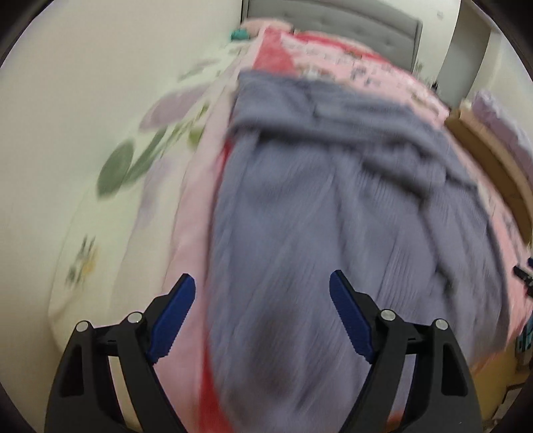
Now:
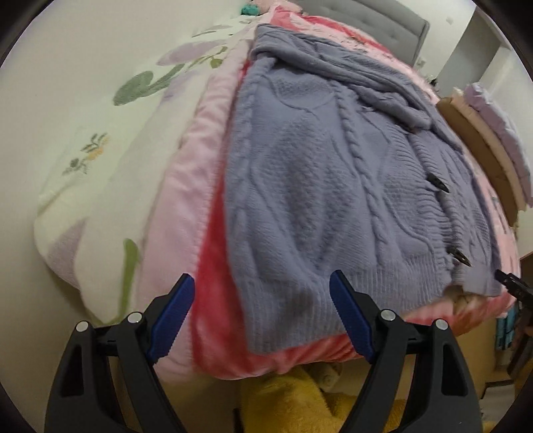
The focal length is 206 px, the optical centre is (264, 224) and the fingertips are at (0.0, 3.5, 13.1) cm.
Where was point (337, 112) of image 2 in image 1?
[335, 216]
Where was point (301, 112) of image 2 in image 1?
[286, 244]
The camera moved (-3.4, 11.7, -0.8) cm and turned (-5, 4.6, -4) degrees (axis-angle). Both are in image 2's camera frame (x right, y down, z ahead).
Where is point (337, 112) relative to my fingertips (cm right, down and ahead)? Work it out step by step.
Match in image 1: (335, 216)
Lens distortion: too large to triangulate
Depth by eye: about 21.1 cm
Right of the camera: about 8.9 cm
Down from the camera: about -13.6 cm
From the fingertips = (right, down, depth) - fingertips = (8.9, -13.6, 21.1) - (0.0, 3.5, 13.1) = (8.9, -17.1, 8.0) cm
Between the fingers? no
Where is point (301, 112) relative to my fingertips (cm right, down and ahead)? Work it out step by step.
Match in image 1: (286, 244)
Lens distortion: too large to triangulate
Depth by eye: about 19.1 cm
Right of the camera: about 3.9 cm
Down from the camera: about -11.8 cm
From the fingertips = (right, down, depth) - fingertips = (3.9, -11.8, 19.1) - (0.0, 3.5, 13.1) = (3.9, -15.3, 6.0) cm
Between the fingers? no
